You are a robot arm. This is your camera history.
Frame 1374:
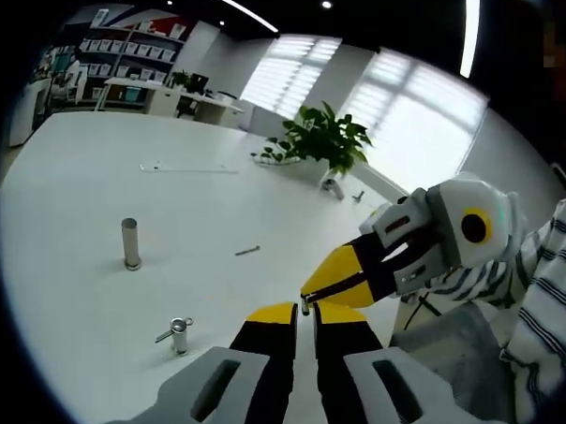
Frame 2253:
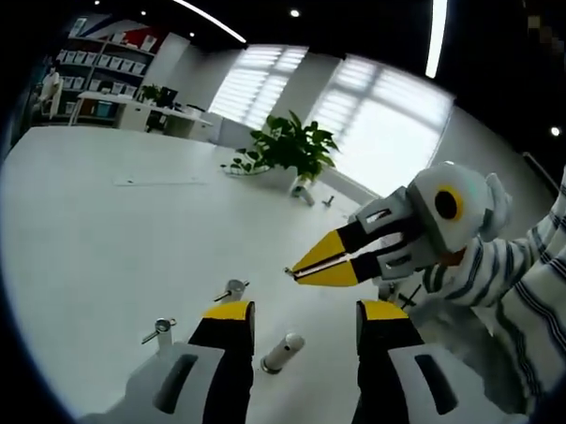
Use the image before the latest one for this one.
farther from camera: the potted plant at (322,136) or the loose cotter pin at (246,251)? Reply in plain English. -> Out of the potted plant at (322,136) and the loose cotter pin at (246,251), the one further from the camera is the potted plant.
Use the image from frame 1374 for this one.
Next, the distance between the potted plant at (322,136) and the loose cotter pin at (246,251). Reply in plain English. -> distance from the potted plant at (322,136) to the loose cotter pin at (246,251) is roughly 0.66 m
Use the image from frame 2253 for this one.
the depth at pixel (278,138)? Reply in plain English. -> The distance from the camera to pixel (278,138) comes out to 0.87 m.
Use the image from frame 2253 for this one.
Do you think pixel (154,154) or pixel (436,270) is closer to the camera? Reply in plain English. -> Of pixel (436,270) and pixel (154,154), the one nearer the lens is pixel (436,270).
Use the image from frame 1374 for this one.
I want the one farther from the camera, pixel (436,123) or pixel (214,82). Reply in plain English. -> As for pixel (436,123) and pixel (214,82), the farther away is pixel (214,82).
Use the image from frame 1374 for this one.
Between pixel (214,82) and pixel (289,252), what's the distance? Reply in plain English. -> From pixel (214,82) to pixel (289,252) it is 5.81 m.
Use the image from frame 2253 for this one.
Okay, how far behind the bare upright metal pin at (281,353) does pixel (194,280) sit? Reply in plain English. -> Seen from the camera, pixel (194,280) lies further off than the bare upright metal pin at (281,353) by about 0.09 m.
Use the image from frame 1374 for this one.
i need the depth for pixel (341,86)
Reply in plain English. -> The depth of pixel (341,86) is 2.39 m.
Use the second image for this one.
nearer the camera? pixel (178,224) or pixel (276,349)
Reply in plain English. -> In the comparison between pixel (178,224) and pixel (276,349), the closer to the camera is pixel (276,349).
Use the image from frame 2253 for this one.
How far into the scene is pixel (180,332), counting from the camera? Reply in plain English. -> Pixel (180,332) sits 0.17 m from the camera.
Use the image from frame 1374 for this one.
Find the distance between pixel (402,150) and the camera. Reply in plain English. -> Pixel (402,150) lies at roughly 2.04 m from the camera.
